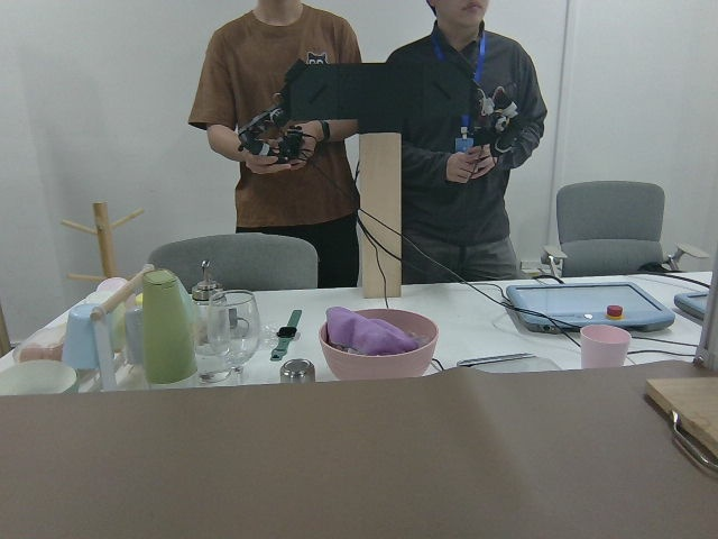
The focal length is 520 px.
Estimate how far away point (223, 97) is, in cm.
153.5
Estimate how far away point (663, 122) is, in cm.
251.6
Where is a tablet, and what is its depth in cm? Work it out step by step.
Location: (577, 305)
Edges: (519, 307), (663, 306)
Apparent size = √((663 - 519)² + (307 - 306)²) = 144 px
Physical size ≈ 29.2 cm
Depth = focal length · physical size / apparent size = 520 · 29.2 / 144 = 105.4 cm
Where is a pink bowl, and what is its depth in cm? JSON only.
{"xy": [348, 365], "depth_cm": 77.5}
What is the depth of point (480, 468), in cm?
50.9
